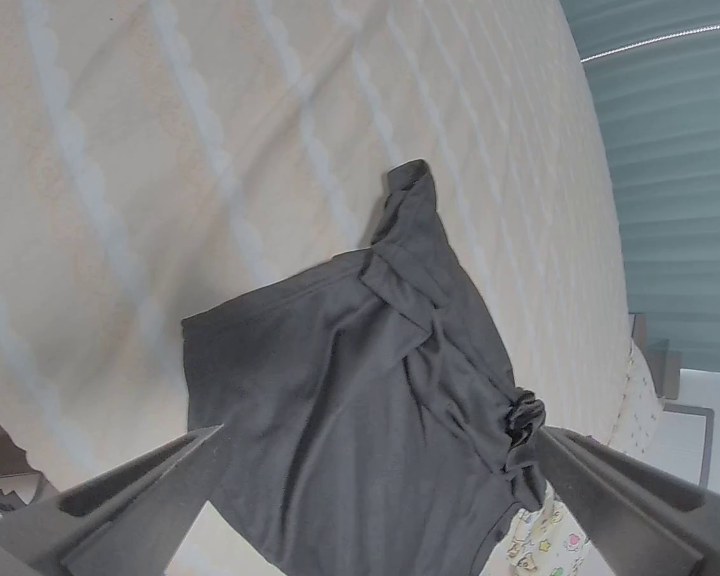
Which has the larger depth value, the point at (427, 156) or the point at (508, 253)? point at (508, 253)
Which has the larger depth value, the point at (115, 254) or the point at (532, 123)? point at (532, 123)
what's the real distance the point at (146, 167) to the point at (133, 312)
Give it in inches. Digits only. 3.1
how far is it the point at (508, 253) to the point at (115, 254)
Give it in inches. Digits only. 16.2
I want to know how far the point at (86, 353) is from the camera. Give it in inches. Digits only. 5.6
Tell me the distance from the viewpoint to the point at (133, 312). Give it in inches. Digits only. 6.2
